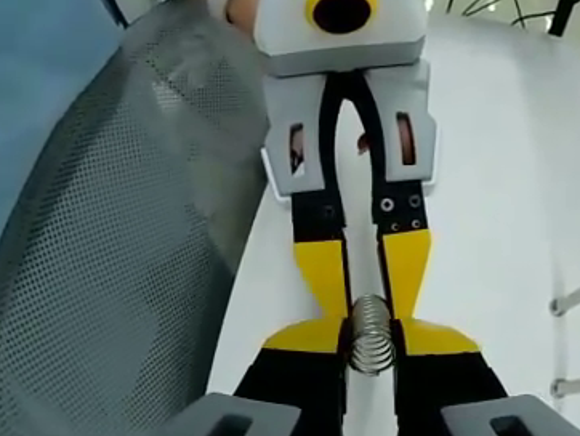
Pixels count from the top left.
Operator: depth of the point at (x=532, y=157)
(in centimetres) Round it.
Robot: 28
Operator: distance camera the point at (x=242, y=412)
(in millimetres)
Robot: 62
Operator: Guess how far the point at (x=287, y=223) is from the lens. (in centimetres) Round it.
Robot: 30
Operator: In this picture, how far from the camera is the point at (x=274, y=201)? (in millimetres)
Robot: 310
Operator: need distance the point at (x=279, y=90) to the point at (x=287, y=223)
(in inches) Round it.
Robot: 6
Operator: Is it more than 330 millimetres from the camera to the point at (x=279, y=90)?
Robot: No.
